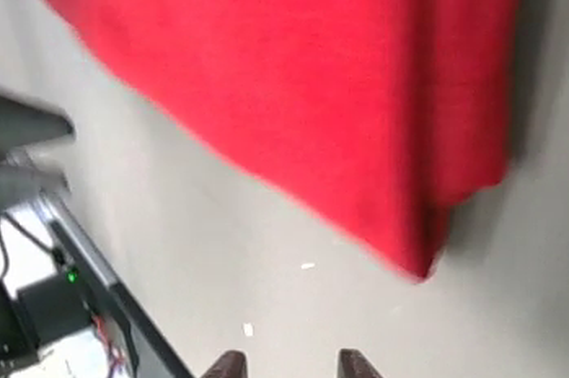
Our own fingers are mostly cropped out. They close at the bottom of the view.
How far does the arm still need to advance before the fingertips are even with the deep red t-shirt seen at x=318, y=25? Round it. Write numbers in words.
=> Five centimetres.
